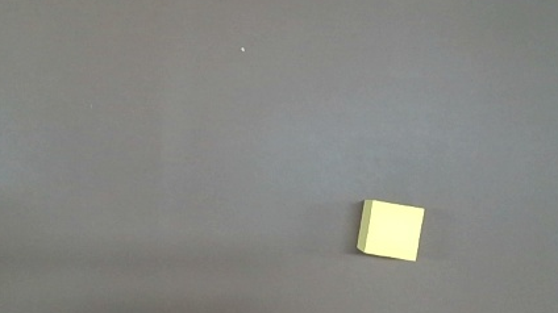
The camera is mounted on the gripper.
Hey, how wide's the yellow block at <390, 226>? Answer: 0.066m.
